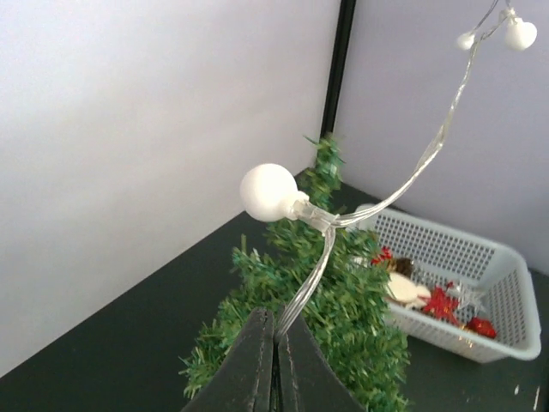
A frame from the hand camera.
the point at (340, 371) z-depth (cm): 27.1
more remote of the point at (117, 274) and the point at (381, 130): point at (381, 130)
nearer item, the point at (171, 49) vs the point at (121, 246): point at (171, 49)
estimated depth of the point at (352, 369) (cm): 27.1
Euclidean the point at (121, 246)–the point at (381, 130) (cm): 73.2
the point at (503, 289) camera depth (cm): 66.8
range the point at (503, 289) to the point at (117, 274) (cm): 76.0
